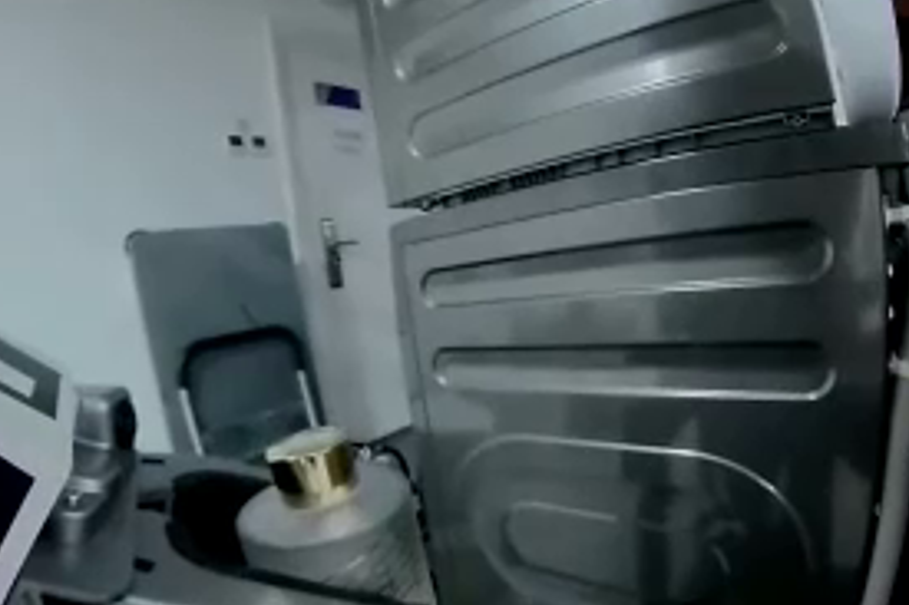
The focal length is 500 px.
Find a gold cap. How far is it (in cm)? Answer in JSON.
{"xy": [312, 464], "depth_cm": 16.2}
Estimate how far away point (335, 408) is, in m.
2.283
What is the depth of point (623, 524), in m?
0.460
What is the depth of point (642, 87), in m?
0.358
